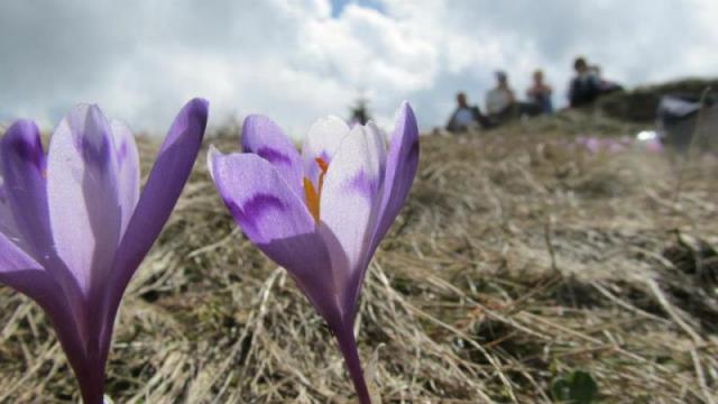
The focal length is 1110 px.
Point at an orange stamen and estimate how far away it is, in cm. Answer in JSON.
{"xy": [312, 191], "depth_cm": 20.1}
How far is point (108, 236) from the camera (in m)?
0.197
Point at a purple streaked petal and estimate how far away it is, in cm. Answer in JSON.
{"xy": [156, 203], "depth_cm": 19.6}
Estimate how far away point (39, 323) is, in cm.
25.6
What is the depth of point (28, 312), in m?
0.255
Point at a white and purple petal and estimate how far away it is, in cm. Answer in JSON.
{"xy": [83, 195], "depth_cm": 19.6}
